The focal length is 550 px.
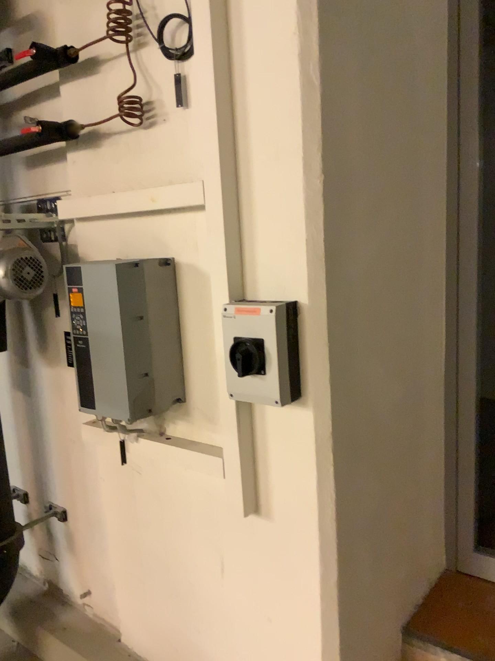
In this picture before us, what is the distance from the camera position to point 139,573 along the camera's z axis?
184cm

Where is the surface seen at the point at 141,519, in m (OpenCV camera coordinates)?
(-0.34, 0.64, 1.78)

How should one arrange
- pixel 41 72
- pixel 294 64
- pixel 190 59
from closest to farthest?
pixel 294 64, pixel 190 59, pixel 41 72

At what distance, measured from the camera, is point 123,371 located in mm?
1428

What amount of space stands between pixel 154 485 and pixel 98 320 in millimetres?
589

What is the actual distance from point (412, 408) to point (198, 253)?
0.83 metres

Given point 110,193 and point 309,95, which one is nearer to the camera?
point 309,95

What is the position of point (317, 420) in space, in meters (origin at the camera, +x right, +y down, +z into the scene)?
(0.17, 0.23, 1.30)

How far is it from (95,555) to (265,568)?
2.93 feet

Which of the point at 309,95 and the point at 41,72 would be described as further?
the point at 41,72

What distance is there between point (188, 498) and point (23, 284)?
2.60 feet

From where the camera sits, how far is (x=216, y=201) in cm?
130

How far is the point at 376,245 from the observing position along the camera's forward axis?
1454mm

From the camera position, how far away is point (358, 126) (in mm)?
1345

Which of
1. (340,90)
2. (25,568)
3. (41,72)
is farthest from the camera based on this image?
(25,568)

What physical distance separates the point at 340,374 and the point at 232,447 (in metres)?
0.37

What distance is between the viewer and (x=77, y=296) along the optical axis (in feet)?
6.41

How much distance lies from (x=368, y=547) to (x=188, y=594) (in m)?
0.59

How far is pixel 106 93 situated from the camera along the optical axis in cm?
157

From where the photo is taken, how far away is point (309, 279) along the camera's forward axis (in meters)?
1.25

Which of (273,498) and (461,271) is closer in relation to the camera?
(273,498)

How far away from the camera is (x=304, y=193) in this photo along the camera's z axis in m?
1.22

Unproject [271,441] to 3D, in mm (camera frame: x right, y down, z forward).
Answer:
(62, 302, 1400)
